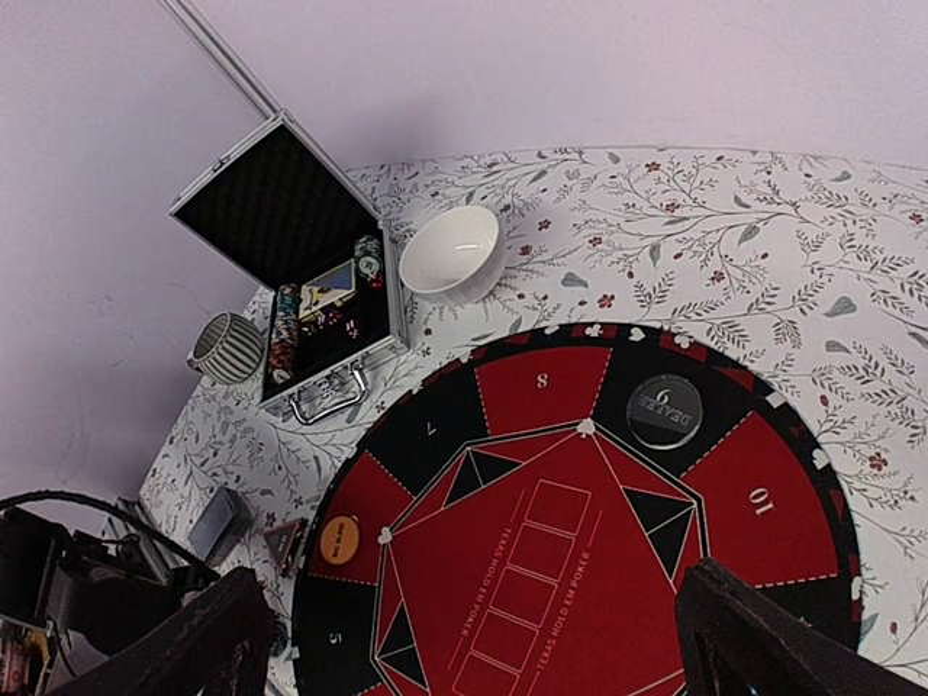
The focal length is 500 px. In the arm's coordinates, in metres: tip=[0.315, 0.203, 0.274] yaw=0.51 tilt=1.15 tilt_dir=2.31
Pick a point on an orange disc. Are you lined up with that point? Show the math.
Orange disc: pixel (340, 540)
Going straight down, the gripper lands at: (651, 633)
Offset right in the picture ≈ -0.271 m
Offset up in the picture ≈ 0.107 m
Picture right, in the arm's axes = (cos(yaw), sin(yaw)) = (cos(0.51), sin(0.51)) = (0.873, 0.488)
Picture up, in the arm's axes = (-sin(yaw), cos(yaw)) = (-0.488, 0.873)
Move = offset right × picture right + offset up × picture up = -0.271 × (0.873, 0.488) + 0.107 × (-0.488, 0.873) = (-0.289, -0.039) m
Goal = tip + move = (0.315, 0.203) + (-0.289, -0.039) = (0.026, 0.164) m
Length of the move = √((-0.289)² + (-0.039)²) = 0.292 m
Lined up (within 0.02 m)? 0.292 ≥ 0.02, so no
